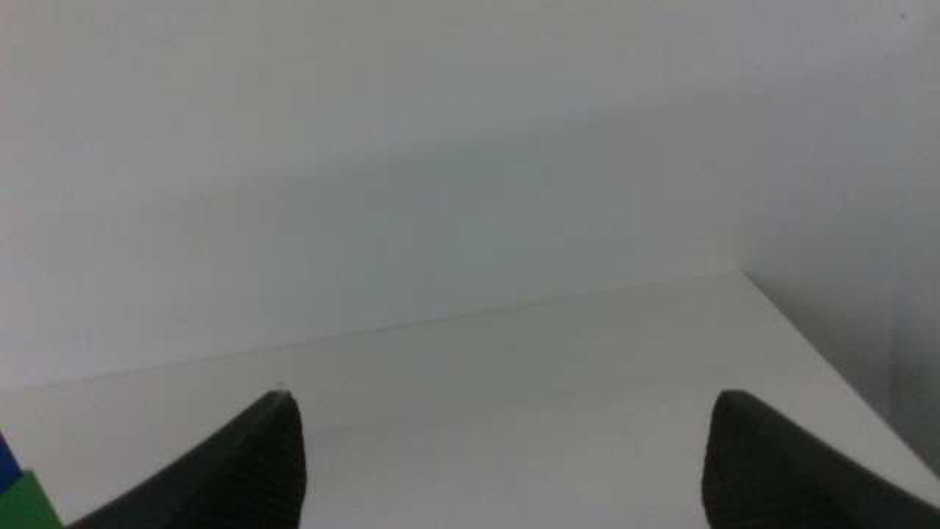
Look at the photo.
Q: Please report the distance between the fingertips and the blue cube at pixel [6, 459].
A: Measured from the fingertips, the blue cube at pixel [6, 459] is 12.9 inches away.
